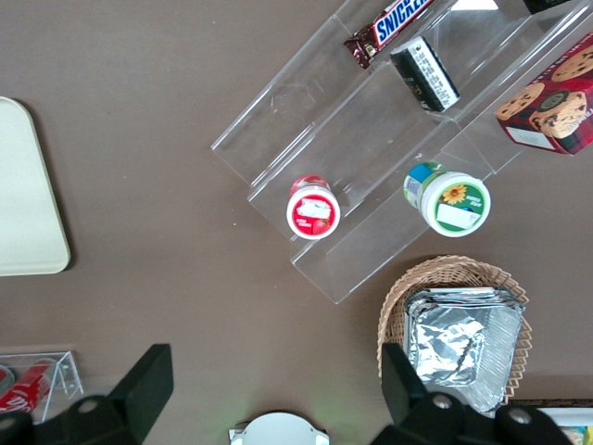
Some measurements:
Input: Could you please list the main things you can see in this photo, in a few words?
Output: Clear tiered rack, snacks, two tubs, wicker basket, foil package, cutting board, red cans
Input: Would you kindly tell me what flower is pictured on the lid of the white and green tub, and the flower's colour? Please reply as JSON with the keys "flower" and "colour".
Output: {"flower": "sunflower", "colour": "yellow"}
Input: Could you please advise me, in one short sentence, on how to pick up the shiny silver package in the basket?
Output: Please grip it gently by its sides, as the thin wrapping could crumple or tear.
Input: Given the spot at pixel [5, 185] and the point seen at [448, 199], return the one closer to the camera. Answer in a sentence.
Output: I'd say the point seen at [448, 199].
